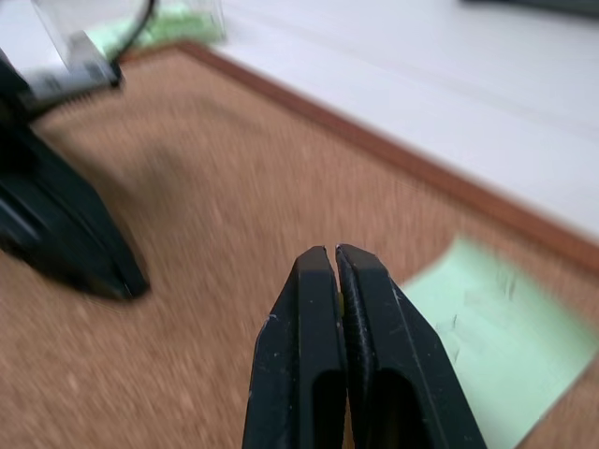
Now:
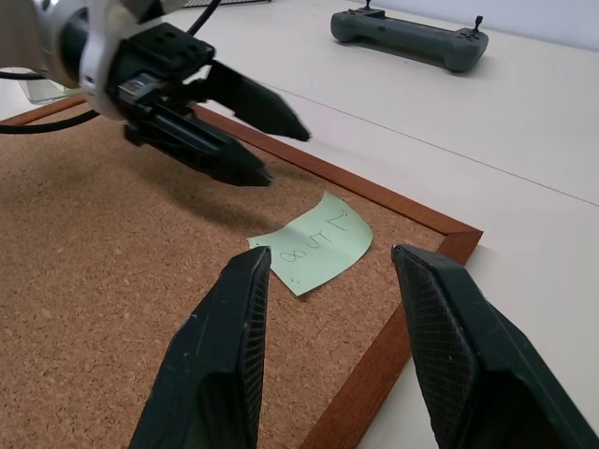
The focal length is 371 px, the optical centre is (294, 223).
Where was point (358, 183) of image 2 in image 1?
[527, 220]
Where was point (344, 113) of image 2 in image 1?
[479, 95]
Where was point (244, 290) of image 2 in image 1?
on the gripper
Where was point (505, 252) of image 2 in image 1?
out of view
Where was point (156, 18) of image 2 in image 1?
out of view
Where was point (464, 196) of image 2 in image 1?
out of view
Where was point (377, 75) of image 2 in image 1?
[525, 43]
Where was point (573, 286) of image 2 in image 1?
out of view
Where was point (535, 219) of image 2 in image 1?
out of view
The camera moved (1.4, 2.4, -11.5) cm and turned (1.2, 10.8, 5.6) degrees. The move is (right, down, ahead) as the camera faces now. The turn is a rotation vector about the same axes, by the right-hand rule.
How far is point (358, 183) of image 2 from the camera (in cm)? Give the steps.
Same point in image 1: (527, 220)
Lens distortion: small
Corrected for the turn = (527, 220) rotated by (-1.2, -10.8, -5.6) degrees = (438, 210)
Shift in x = 438 - 358 = 80 px
Pixels from centre = 438 - 294 = 144 px
Depth = (focal length × move right - pixels from centre × move ahead) / shift = (371 × 1.4 - 144 × (-11.5)) / 80 = (519.4 - (-1656)) / 80 = 2175.4 / 80 = 27.2 cm
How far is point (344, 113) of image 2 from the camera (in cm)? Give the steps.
Same point in image 1: (479, 95)
Lens distortion: small
Corrected for the turn = (479, 95) rotated by (-1.2, -10.8, -5.6) degrees = (386, 99)
Shift in x = 386 - 344 = 42 px
Pixels from centre = 386 - 294 = 92 px
Depth = (focal length × move right - pixels from centre × move ahead) / shift = (371 × 1.4 - 92 × (-11.5)) / 42 = (519.4 - (-1058)) / 42 = 1577.4 / 42 = 37.6 cm
